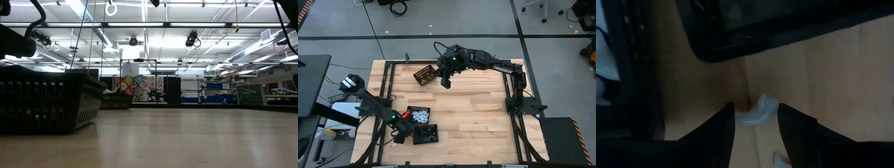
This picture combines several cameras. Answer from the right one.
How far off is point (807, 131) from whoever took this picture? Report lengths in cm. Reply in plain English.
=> The picture puts point (807, 131) at a depth of 6.8cm.
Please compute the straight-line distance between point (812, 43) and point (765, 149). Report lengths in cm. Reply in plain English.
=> Point (812, 43) and point (765, 149) sit about 8.9cm from each other.
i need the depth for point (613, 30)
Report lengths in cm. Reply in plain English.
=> The camera is separated from point (613, 30) by 6.0cm.
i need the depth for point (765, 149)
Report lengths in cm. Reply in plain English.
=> Point (765, 149) sits 11.9cm from the camera.
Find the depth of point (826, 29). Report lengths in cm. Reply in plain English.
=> Seen from the camera, point (826, 29) lies at a depth of 6.3cm.
